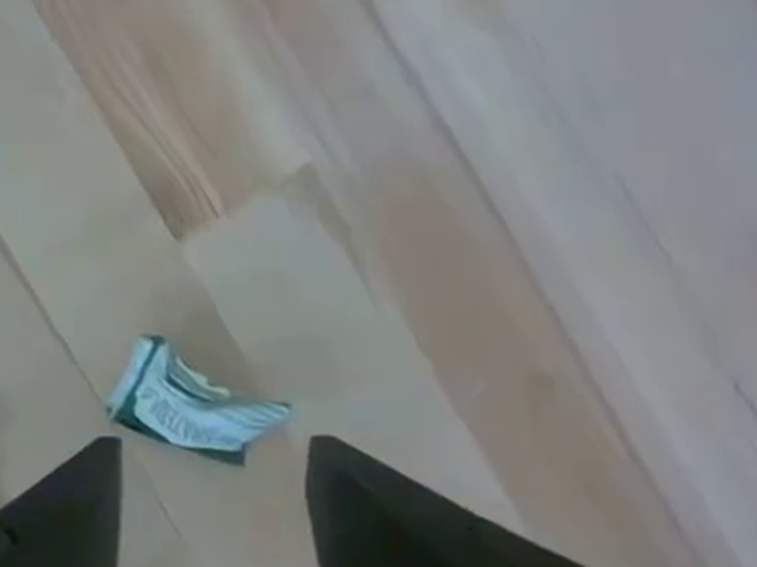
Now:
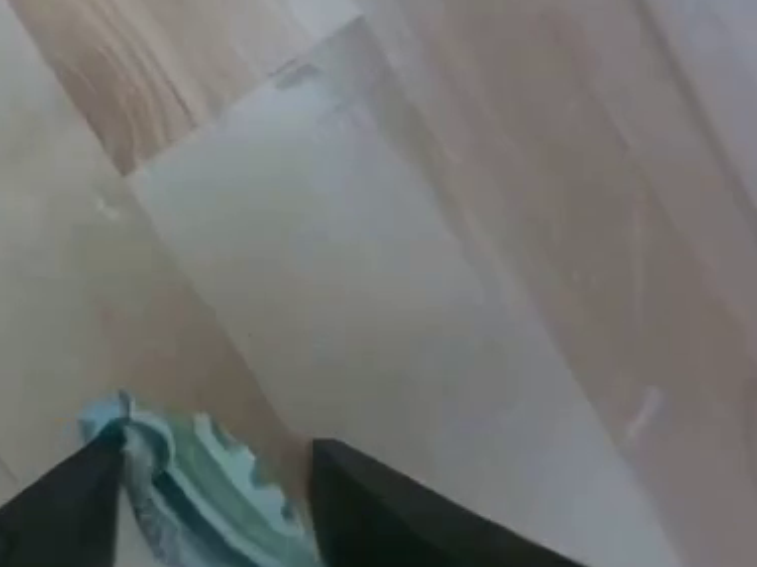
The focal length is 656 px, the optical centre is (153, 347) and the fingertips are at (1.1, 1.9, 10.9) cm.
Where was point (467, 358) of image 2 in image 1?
[369, 355]
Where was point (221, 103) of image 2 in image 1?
[232, 207]
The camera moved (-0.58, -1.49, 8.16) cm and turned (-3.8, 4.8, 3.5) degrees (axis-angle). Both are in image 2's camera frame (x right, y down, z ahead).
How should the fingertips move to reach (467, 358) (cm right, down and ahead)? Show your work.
In image 1: (369, 355)
Lens distortion: small
Corrected for the turn = (369, 355) rotated by (3.8, -4.8, -3.5) degrees = (309, 301)
Disparity in x = 309 − 467 = -158 px
Pixels from centre = 309 − 153 = 156 px
Depth = (focal length × move right − pixels from centre × move ahead) ÷ disparity = (656 × (-0.58) − 156 × 8.16) ÷ (-158) = (-380.48 − 1272.96) ÷ (-158) = -1653.44 ÷ (-158) = 10.5 cm
Right of the camera = (x − centre x) × depth ÷ focal length = (467 − 153) × 10.5 ÷ 656 = 5.0 cm
Down from the camera = (y − centre y) × depth ÷ focal length = (358 − 347) × 10.5 ÷ 656 = 0.2 cm
Offset = (right, down, depth) − fingertips = (5.0, 0.2, 10.5) − (1.1, 1.9, 10.9) = (3.9, -1.7, -0.4) cm
Between the fingers? maybe
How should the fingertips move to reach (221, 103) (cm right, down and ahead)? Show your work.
In image 1: (232, 207)
Lens distortion: small
Corrected for the turn = (232, 207) rotated by (3.8, -4.8, -3.5) degrees = (167, 159)
Disparity in y = 159 − 103 = 56 px
Pixels from centre = 159 − 347 = -188 px
Depth = (focal length × move down − pixels from centre × move ahead) ÷ disparity = (656 × (-1.49) − (-188) × 8.16) ÷ 56 = (-977.44 − (-1534.08)) ÷ 56 = 556.64 ÷ 56 = 9.9 cm
Right of the camera = (x − centre x) × depth ÷ focal length = (221 − 153) × 9.9 ÷ 656 = 1.0 cm
Down from the camera = (y − centre y) × depth ÷ focal length = (103 − 347) × 9.9 ÷ 656 = -3.7 cm
Offset = (right, down, depth) − fingertips = (1.0, -3.7, 9.9) − (1.1, 1.9, 10.9) = (-0.1, -5.6, -1.0) cm
Between the fingers? no
